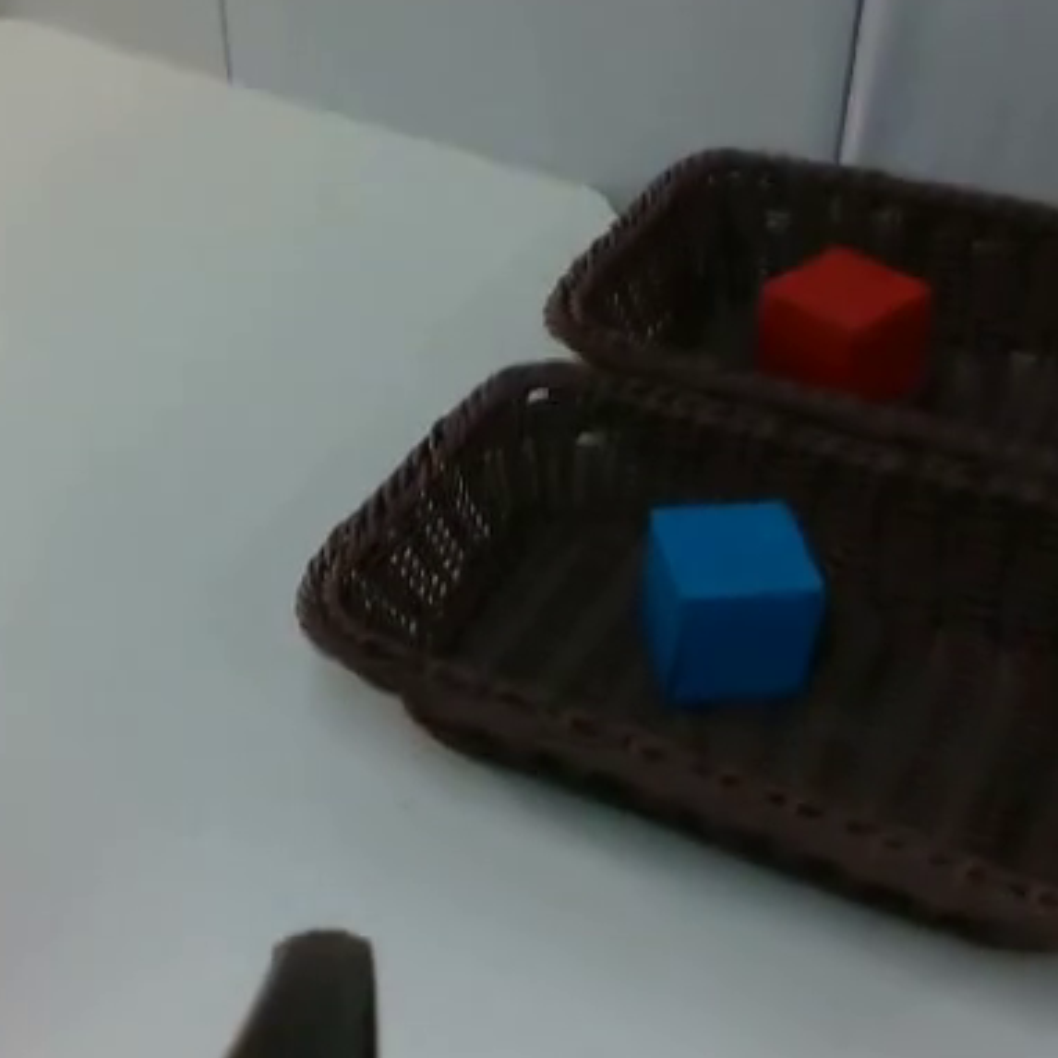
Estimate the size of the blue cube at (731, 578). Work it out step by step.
Real span ≈ 6.8 cm
Endpoints: (728, 506), (738, 700)
Apparent span = √((738 - 728)² + (700 - 506)²) = 194 px
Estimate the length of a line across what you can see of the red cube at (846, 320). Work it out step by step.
Real span ≈ 7.0 cm
Endpoints: (763, 300), (927, 341)
Apparent span = √((927 - 763)² + (341 - 300)²) = 169 px
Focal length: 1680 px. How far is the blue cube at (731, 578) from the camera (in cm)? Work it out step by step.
Depth = focal length × real span / apparent span = 1680 × 6.8 / 194 = 58.9 cm
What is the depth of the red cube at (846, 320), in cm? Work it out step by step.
Depth = focal length × real span / apparent span = 1680 × 7.0 / 169 = 69.6 cm
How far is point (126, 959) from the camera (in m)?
0.542
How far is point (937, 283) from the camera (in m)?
0.768
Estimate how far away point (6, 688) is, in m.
0.643
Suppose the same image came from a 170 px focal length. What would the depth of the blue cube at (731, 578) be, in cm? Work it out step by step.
Depth = focal length × real span / apparent span = 170 × 6.8 / 194 = 6.0 cm
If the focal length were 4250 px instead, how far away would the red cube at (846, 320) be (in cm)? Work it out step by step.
Depth = focal length × real span / apparent span = 4250 × 7.0 / 169 = 176.0 cm
